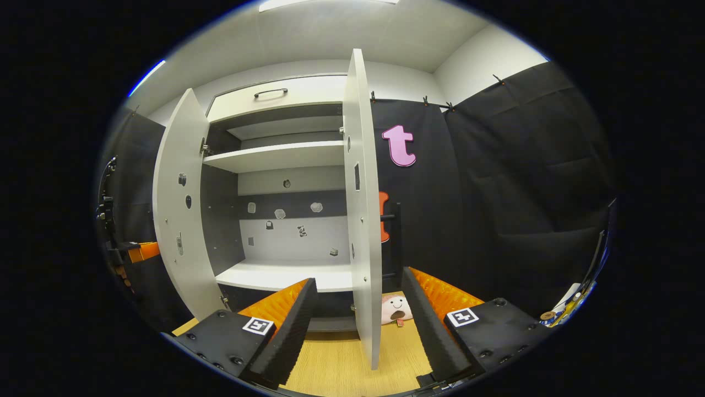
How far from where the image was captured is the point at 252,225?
0.684 metres

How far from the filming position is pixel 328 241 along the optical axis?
0.746 meters

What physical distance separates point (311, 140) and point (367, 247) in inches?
24.56

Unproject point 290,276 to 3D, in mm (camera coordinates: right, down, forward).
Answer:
(-227, 301, 555)

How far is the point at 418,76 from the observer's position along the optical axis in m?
1.289

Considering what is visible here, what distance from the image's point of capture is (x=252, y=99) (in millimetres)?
360

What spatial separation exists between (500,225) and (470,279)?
461 millimetres

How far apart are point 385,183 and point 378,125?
0.399 m

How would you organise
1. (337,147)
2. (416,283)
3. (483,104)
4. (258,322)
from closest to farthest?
(258,322), (416,283), (337,147), (483,104)

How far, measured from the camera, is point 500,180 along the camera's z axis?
70.3 cm

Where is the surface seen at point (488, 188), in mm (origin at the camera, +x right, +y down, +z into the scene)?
(781, -95, 795)

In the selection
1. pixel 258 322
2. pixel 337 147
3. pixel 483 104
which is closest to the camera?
pixel 258 322

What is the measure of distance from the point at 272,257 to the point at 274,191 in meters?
0.341

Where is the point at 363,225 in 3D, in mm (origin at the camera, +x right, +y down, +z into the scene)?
(12, 32, 222)

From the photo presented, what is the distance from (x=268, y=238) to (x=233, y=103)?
2.043ft

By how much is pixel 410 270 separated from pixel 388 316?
0.723 metres

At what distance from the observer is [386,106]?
0.955 metres

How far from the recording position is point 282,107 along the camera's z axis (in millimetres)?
387

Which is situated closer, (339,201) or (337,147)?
(337,147)

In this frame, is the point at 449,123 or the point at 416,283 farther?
the point at 449,123

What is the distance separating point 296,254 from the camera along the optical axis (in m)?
0.729

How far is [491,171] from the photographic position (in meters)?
0.761

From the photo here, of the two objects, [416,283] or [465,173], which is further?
[465,173]
